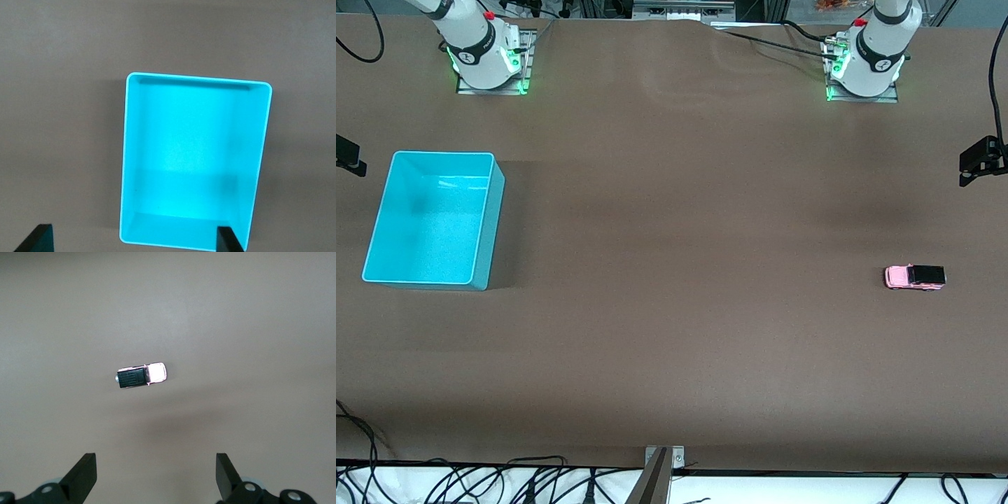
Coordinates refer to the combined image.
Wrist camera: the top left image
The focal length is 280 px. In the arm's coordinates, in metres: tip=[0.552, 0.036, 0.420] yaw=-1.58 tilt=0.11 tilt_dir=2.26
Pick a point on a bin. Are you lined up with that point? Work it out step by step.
Bin: at (131, 173)
Going straight down, the gripper lands at: (164, 124)
Gap right in the image: about -0.063 m
Gap up in the image: about -0.092 m
Image right, in the arm's axes = (cos(yaw), sin(yaw)) = (cos(-1.58), sin(-1.58)) = (-0.009, -1.000)
Image up, in the arm's axes = (-sin(yaw), cos(yaw)) = (1.000, -0.009)
Move = gap right * image right + gap up * image up = -0.063 * (-0.009, -1.000) + (-0.092) * (1.000, -0.009) = (-0.091, 0.064) m
Target = tip + move = (0.552, 0.036) + (-0.091, 0.064) = (0.461, 0.100) m
Distance to move = sqrt((-0.091)^2 + 0.064^2) = 0.111 m
Lined up (within 0.02 m)? 0.111 >= 0.02, so no
